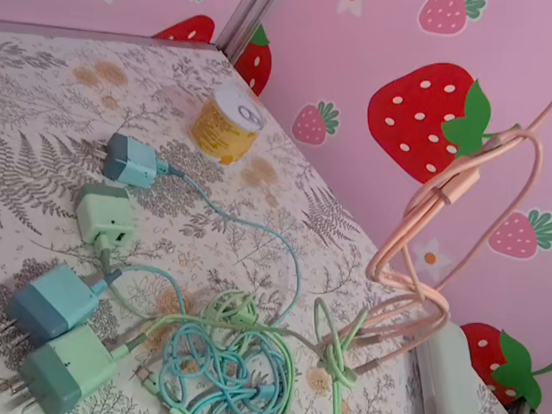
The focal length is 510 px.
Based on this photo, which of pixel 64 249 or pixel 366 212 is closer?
pixel 64 249

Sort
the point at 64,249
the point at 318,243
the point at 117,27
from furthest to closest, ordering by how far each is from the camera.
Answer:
the point at 117,27, the point at 318,243, the point at 64,249

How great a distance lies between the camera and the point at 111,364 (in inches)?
14.56

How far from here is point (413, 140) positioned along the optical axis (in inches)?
30.32

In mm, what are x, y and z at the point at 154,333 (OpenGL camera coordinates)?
(-102, -101, -440)

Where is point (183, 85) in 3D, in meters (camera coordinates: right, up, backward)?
(-0.125, 0.155, -0.718)

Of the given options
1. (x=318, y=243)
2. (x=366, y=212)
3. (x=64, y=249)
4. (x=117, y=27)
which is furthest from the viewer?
(x=366, y=212)

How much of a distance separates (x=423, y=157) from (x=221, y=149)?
0.321 metres

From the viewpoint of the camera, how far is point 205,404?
416 millimetres

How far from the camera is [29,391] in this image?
353 mm

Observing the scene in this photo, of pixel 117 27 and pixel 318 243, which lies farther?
pixel 117 27

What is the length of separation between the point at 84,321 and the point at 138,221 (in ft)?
0.399

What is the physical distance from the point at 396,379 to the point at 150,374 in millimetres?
314

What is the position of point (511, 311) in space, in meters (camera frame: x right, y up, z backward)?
(0.354, -0.148, -0.734)

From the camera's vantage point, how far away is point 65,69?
58.8cm

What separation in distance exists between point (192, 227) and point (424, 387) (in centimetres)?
32.3

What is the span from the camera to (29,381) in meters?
0.350

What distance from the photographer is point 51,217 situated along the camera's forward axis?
17.80 inches

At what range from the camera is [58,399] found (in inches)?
13.26

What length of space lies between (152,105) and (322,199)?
0.887 ft

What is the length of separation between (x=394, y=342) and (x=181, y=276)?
298 mm

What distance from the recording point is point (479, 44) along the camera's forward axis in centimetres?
69.0

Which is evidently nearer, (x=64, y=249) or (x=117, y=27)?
(x=64, y=249)
